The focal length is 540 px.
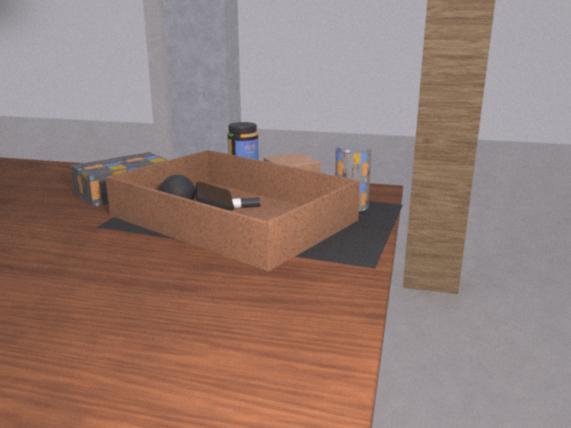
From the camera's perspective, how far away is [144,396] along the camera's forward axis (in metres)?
0.54

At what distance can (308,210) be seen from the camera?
0.84 metres

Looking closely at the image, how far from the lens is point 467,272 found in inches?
102.26

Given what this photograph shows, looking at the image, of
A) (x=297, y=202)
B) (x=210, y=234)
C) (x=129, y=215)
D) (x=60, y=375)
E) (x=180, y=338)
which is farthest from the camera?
(x=297, y=202)

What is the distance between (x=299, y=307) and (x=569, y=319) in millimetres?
1914

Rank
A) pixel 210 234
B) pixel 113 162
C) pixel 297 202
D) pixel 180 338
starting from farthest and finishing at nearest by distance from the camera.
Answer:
pixel 113 162
pixel 297 202
pixel 210 234
pixel 180 338

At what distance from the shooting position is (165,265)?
81.0 centimetres

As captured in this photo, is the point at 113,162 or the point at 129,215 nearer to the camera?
the point at 129,215

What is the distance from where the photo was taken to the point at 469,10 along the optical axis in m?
2.00

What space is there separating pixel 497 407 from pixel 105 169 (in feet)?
4.59

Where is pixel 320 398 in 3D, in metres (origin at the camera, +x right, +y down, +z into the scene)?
(0.034, 0.182, 0.532)

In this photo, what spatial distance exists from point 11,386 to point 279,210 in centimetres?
57.6

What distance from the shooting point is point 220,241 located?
2.748 ft

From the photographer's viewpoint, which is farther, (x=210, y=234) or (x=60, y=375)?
(x=210, y=234)

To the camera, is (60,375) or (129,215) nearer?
(60,375)

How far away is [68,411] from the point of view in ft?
1.69

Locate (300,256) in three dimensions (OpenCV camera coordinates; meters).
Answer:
(0.023, 0.066, 0.839)

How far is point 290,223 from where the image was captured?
31.93 inches

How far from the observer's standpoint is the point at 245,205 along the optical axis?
102.9 cm

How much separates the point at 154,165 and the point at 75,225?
18.9 cm

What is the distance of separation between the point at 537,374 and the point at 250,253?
4.894 feet

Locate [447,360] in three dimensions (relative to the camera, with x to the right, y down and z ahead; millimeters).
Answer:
(584, 527, 1940)

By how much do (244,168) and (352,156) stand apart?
0.819 feet
